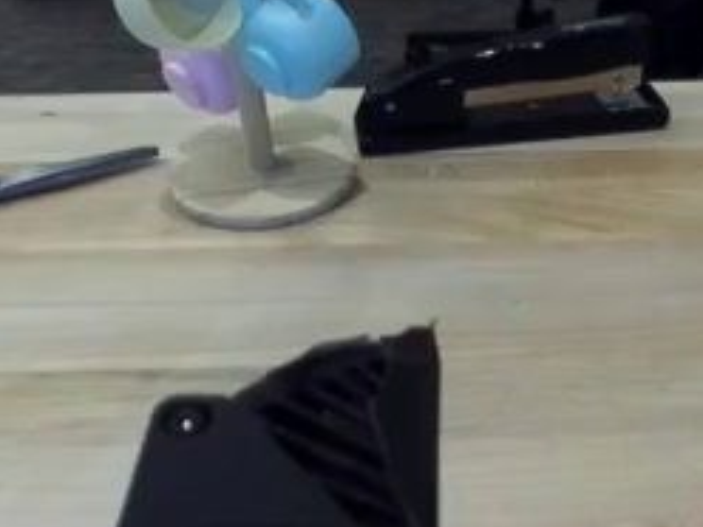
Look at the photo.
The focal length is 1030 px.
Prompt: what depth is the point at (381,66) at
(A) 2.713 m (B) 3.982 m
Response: A

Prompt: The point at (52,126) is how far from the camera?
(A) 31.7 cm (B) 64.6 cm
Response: B

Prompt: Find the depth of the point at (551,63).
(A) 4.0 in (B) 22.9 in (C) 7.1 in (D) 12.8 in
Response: B

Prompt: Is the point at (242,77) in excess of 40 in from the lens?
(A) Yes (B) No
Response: B

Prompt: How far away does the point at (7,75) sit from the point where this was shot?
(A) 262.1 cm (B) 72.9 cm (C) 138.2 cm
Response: A

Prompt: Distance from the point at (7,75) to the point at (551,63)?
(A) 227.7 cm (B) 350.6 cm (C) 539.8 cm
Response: A

